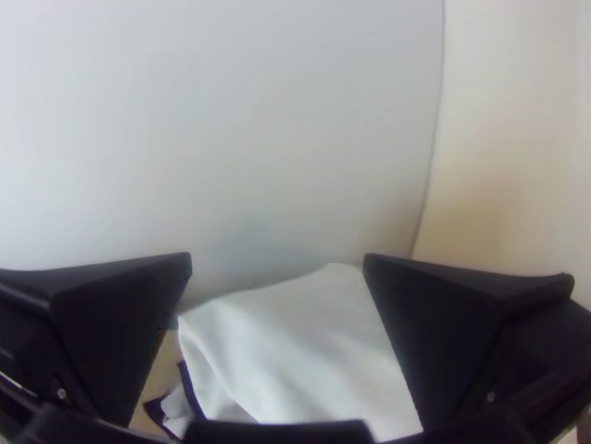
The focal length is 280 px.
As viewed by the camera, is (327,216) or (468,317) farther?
(327,216)

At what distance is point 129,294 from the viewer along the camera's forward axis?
63mm

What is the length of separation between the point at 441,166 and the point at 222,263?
518 mm

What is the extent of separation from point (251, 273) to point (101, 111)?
15.66 inches

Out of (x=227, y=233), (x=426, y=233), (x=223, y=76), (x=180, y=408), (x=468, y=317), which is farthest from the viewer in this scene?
(x=426, y=233)

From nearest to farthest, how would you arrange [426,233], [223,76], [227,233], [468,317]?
[468,317] → [223,76] → [227,233] → [426,233]

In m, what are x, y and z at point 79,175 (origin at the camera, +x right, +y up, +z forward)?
(-0.346, 0.064, 0.351)

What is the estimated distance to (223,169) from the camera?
429mm

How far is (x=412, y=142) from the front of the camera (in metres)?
0.534

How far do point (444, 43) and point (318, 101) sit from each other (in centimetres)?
32.9

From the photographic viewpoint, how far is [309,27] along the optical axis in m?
0.360

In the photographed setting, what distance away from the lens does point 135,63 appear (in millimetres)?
305

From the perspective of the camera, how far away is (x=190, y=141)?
390mm

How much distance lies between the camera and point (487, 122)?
461 millimetres

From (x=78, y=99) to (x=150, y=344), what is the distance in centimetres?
41.8

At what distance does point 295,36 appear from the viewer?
1.187 ft

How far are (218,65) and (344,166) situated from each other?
0.280m

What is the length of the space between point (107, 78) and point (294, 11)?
11.84 inches

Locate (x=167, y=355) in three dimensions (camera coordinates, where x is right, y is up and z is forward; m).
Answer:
(-0.160, -0.177, 0.308)

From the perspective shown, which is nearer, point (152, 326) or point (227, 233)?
point (152, 326)

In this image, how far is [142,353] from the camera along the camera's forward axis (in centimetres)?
6.6

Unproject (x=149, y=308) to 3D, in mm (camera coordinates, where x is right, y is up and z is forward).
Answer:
(-42, -26, 72)
